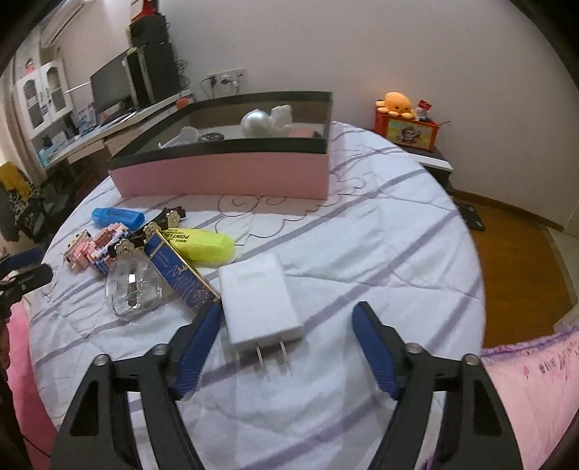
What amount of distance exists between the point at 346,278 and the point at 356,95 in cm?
126.0

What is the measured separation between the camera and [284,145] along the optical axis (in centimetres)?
16.7

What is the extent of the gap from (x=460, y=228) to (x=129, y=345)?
0.287 metres

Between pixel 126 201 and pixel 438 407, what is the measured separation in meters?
0.371

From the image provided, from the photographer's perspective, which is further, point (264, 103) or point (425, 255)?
point (264, 103)

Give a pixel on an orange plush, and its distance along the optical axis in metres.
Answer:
(394, 102), 0.809 metres

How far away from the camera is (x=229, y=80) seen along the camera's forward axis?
1.001 m

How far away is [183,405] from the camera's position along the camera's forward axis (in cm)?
9.2

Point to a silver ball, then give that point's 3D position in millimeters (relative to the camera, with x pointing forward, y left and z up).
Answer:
[255, 122], at (257, 39, 163)

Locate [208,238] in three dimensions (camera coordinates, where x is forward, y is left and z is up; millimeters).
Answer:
(160, 57, 7)

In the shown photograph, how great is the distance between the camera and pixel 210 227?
18.6 centimetres

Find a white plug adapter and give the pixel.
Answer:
[258, 298]

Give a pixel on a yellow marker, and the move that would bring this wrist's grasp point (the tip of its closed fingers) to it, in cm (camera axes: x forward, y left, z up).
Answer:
(203, 244), offset (2.8, 6.1, 3.9)

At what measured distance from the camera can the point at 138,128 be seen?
76.7cm

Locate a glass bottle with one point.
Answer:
(133, 286)

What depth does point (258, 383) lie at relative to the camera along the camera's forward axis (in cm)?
10.1

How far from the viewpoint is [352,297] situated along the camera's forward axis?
0.428 feet

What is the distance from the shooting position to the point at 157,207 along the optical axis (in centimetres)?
21.8

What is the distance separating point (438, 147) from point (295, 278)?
149.3cm

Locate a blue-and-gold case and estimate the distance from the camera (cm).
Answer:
(181, 271), 13.5 cm

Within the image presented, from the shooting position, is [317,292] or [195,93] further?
[195,93]

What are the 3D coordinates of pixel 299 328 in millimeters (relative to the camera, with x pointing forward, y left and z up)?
(107, -7, -41)

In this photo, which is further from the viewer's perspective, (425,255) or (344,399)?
(425,255)
